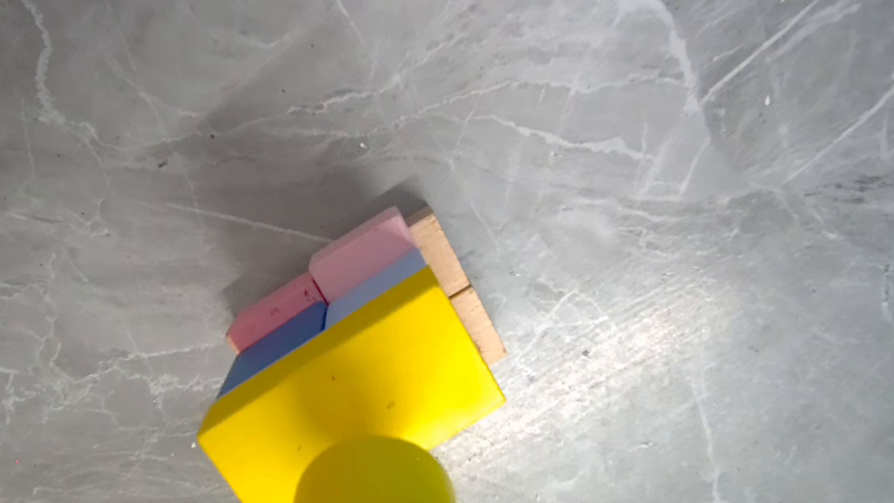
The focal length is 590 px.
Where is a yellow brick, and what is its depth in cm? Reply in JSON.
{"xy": [389, 377], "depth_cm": 12.2}
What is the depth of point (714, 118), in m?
0.186
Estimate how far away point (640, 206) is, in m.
0.192
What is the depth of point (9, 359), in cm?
20.0
